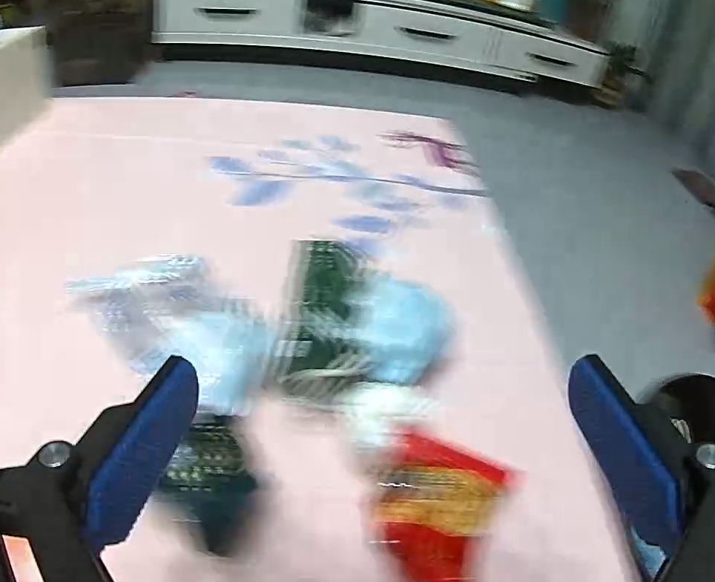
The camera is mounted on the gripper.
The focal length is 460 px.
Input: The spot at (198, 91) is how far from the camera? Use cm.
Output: 149.3 centimetres
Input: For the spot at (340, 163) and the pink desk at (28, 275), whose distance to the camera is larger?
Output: the spot at (340, 163)
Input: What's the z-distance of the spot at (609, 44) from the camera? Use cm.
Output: 190.7 centimetres
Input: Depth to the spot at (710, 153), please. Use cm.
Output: 173.6 centimetres
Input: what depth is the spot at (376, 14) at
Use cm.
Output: 159.3 centimetres
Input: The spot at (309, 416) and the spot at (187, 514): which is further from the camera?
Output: the spot at (309, 416)
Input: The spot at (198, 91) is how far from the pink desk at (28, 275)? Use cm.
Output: 143.6 centimetres
